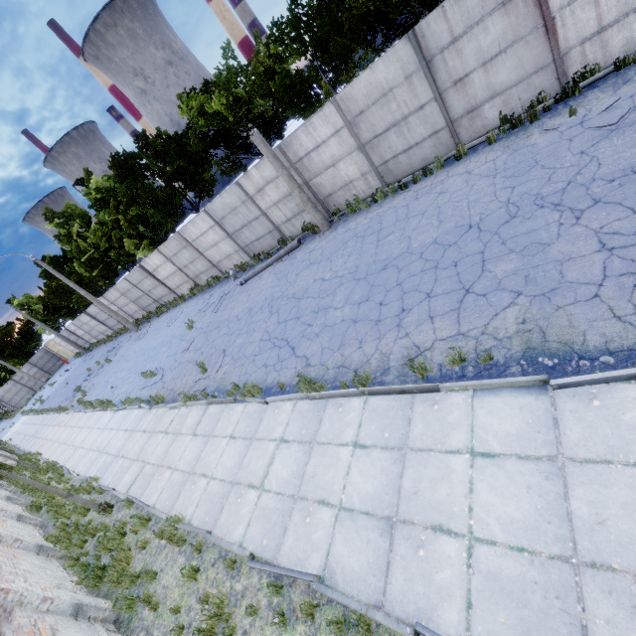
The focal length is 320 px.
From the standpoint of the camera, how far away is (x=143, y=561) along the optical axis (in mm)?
7199

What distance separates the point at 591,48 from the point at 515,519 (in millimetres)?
11447

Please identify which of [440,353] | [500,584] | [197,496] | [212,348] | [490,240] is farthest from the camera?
[212,348]

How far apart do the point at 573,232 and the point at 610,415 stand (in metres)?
3.56

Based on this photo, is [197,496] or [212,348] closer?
[197,496]

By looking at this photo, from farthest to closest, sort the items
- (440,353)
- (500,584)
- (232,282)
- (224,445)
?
(232,282) → (224,445) → (440,353) → (500,584)

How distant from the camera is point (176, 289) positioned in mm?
23734

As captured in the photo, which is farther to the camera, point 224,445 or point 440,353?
point 224,445

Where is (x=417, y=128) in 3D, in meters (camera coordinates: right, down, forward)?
(3.40, -6.45, 10.84)

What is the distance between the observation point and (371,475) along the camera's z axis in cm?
510

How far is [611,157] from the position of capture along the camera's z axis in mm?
6309

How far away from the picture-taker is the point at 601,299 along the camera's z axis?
4629 millimetres

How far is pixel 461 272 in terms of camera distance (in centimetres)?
685

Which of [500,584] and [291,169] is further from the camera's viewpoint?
[291,169]

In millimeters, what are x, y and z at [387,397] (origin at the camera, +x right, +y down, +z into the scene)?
(1287, 1472, 5926)

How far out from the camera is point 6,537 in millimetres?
8734

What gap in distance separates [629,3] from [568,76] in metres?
1.53

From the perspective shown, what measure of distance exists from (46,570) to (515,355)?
38.9ft

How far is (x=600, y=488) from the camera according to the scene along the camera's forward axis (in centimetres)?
336

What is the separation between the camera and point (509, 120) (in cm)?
926

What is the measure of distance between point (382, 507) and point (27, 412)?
159 feet

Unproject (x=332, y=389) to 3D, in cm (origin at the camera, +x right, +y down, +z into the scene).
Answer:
(32, 157, 701)

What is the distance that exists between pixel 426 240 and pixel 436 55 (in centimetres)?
578
